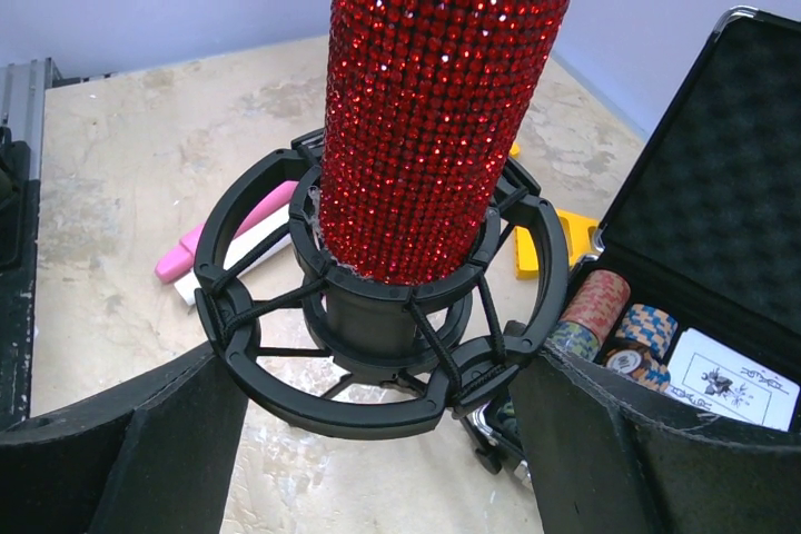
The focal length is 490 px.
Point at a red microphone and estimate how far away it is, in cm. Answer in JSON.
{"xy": [411, 180], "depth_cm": 8.8}
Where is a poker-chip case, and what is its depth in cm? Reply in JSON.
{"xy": [719, 238], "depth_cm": 40.2}
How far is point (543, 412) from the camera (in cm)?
11.7
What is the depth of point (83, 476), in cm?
6.9
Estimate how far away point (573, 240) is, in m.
0.486
